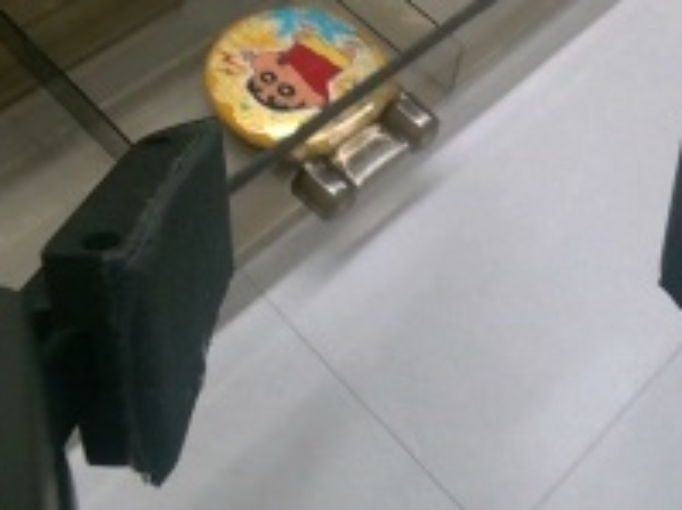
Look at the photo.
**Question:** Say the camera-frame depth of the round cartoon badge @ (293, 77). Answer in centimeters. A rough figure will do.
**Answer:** 18

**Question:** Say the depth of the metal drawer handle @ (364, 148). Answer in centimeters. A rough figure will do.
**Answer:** 16

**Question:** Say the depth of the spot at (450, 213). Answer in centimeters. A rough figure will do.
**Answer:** 17

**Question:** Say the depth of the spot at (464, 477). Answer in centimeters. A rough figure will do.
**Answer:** 14

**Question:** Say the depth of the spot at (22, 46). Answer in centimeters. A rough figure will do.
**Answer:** 16

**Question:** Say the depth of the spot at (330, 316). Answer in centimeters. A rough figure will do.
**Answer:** 16

